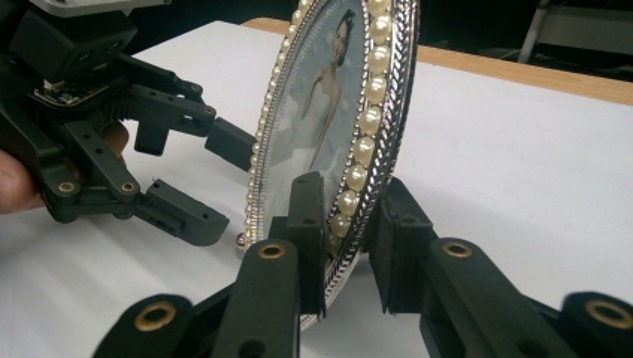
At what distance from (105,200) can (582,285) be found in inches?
10.17

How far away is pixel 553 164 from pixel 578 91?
0.171m

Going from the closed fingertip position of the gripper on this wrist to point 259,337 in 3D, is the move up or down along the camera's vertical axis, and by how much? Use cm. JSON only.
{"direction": "down", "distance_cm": 1.7}

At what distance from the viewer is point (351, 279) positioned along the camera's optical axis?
0.197m

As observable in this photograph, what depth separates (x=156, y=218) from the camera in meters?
0.157

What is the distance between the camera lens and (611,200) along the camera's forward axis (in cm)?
23.0

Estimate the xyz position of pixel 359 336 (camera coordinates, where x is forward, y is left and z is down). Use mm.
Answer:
(173, -23, 84)

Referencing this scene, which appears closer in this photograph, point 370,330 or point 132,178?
point 132,178

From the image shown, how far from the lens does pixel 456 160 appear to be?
0.885ft

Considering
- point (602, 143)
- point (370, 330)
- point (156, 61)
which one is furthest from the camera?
point (156, 61)

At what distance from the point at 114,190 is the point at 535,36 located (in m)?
1.743

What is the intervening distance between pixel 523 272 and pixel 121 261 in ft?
0.843

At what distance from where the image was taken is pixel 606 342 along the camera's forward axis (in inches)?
1.93

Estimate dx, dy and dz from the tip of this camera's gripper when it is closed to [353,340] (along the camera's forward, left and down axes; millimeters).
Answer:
(59, -11, 79)

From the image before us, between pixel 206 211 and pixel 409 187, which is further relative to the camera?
pixel 409 187

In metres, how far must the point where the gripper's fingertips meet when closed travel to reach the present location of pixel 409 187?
0.152

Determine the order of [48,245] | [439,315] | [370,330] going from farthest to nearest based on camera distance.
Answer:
[48,245] > [370,330] > [439,315]

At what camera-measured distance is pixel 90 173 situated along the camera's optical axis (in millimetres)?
153

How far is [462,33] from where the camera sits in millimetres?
1579

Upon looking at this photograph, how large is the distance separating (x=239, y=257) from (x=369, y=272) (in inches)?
3.34

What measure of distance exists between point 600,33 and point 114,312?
72.14 inches

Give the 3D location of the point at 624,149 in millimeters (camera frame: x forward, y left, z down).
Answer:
(267, -256, -24)

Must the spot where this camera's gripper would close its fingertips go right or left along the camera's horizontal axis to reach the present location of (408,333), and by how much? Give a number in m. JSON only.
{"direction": "right", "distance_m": 0.041}

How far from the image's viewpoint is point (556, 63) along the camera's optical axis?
1463 mm

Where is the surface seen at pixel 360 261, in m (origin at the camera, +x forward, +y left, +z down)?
(0.206, -0.028, 0.053)

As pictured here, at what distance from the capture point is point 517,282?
0.189 metres

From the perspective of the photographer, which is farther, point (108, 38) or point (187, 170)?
point (187, 170)
